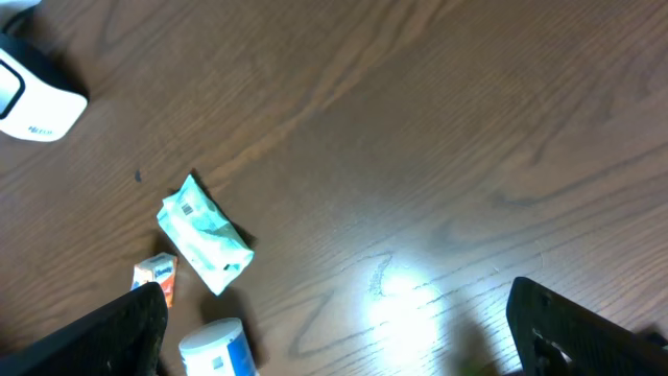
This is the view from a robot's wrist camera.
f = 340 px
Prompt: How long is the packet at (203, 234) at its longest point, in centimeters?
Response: roughly 12.9cm

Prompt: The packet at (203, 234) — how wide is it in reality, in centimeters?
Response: roughly 7.0cm

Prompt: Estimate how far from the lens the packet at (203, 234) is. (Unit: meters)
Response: roughly 0.410m

